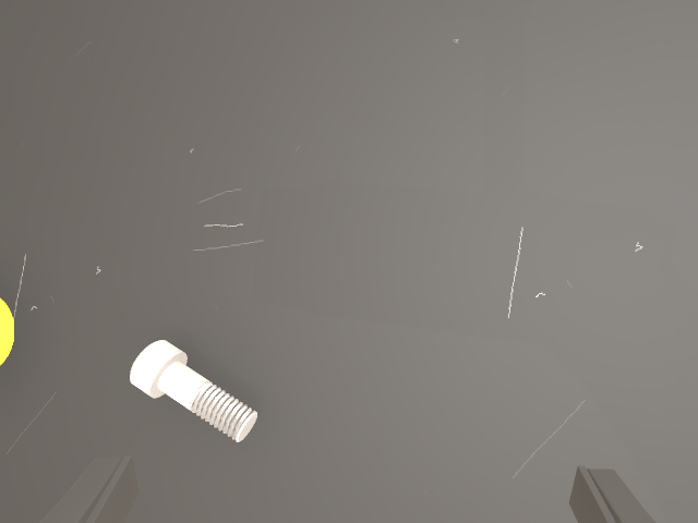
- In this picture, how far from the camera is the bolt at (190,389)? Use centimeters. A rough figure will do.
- ~23 cm
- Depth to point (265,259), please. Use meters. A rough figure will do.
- ~0.25 m
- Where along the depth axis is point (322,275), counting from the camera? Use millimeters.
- ~242 mm
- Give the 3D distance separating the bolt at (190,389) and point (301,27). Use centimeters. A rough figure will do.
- ~18 cm
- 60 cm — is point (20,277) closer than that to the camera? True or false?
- True
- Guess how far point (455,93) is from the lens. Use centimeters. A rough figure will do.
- ~23 cm
